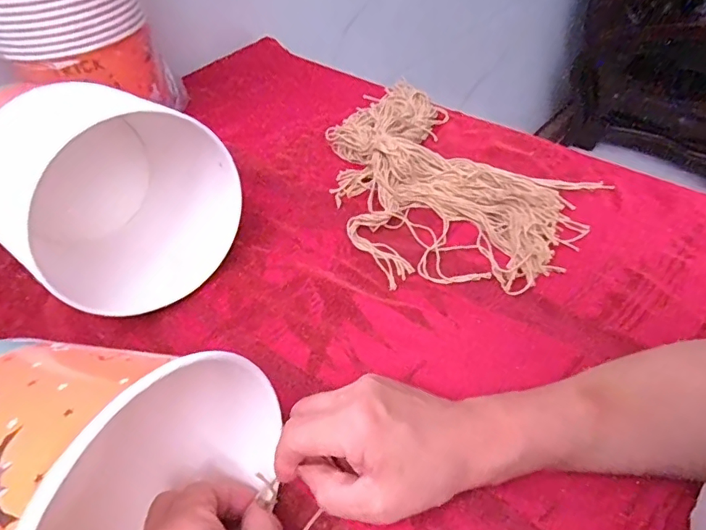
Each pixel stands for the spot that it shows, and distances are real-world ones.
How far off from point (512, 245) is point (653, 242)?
12.9 centimetres

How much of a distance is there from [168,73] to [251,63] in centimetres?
20.0

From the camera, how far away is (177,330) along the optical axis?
1.393 ft

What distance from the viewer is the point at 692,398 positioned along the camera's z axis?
0.895ft

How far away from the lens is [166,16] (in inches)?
50.43

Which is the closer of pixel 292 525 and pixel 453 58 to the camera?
pixel 292 525

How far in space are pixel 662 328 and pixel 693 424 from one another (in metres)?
0.126

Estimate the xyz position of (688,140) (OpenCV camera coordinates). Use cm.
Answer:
(112.2, -41.7, 156.3)

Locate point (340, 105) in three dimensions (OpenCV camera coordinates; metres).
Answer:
(-0.016, -0.217, 0.672)

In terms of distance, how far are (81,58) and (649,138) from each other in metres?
1.770

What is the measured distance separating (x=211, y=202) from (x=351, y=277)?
14.0 cm

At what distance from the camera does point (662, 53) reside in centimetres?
127.9

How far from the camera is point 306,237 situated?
1.614 ft

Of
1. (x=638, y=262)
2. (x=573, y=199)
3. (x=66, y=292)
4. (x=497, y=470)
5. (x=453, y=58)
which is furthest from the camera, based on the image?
(x=453, y=58)

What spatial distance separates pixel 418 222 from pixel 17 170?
1.111 feet

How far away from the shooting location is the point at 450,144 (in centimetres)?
59.1

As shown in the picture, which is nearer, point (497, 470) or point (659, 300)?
point (497, 470)

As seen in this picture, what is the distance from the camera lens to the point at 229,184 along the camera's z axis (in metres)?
0.447

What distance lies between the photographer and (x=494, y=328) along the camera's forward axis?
15.58 inches

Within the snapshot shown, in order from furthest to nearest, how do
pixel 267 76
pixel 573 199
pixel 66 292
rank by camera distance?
pixel 267 76 > pixel 573 199 > pixel 66 292

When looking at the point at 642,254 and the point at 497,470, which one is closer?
the point at 497,470

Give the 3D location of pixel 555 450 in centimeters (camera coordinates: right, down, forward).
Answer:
(11.7, 10.6, 27.5)

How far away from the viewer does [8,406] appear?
0.220 meters
